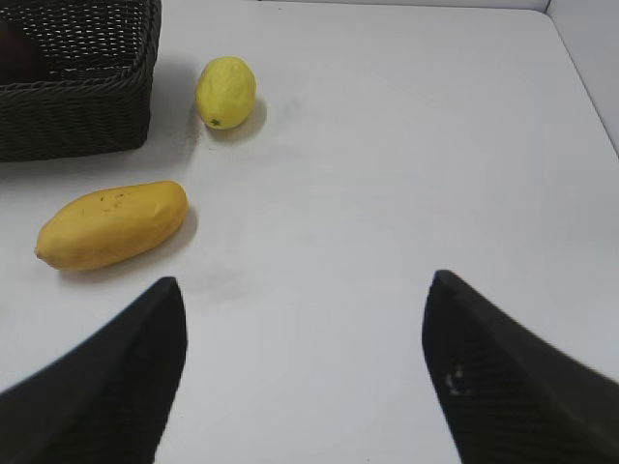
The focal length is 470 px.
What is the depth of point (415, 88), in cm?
54.1
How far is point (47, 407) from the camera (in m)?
0.07
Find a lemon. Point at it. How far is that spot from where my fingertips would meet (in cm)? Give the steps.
Where the fingertips would meet: pixel (307, 313), depth ≈ 12.1 cm
Lemon: pixel (224, 92), depth ≈ 46.3 cm
Forward = object depth - fingertip depth = 46.3 - 12.1 = 34.2 cm
Right of the fingertips ≈ -8.3 cm
Down from the fingertips ≈ -14.4 cm
Total distance = sqrt(forward^2 + right^2 + down^2) = sqrt(34.2^2 + (-8.3)^2 + (-14.4)^2) = 38.0 cm
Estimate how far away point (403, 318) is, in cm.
36.6
